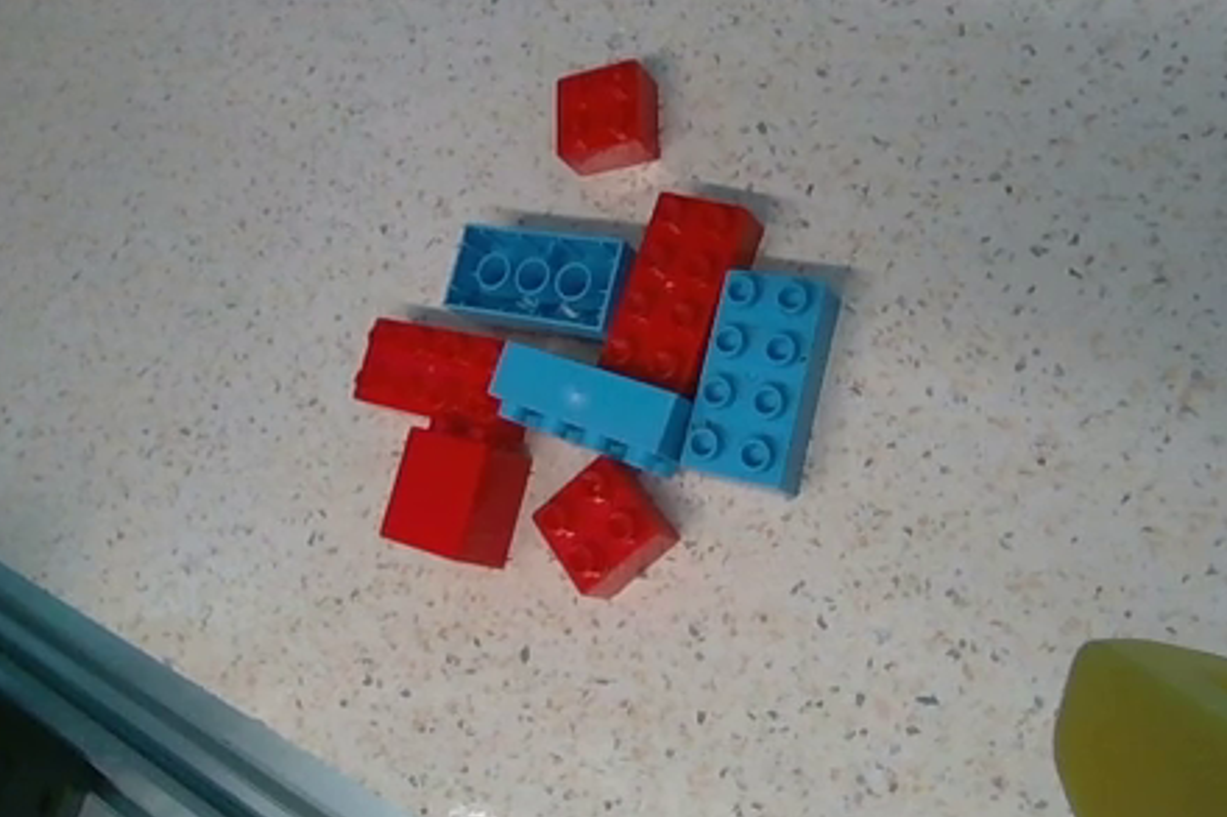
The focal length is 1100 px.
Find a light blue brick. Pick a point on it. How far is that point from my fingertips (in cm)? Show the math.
Where the fingertips would meet: pixel (516, 698), depth ≈ 9.3 cm
Light blue brick: pixel (779, 322), depth ≈ 32.7 cm
Forward = object depth − fingertip depth = 32.7 − 9.3 = 23.4 cm
Right of the fingertips ≈ 8.2 cm
Down from the fingertips ≈ -2.6 cm
Distance = √(forward² + right² + down²) = √(23.4² + 8.2² + (-2.6)²) = 24.9 cm
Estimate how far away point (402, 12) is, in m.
0.473
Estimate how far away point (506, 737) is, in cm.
35.1
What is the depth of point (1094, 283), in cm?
30.5
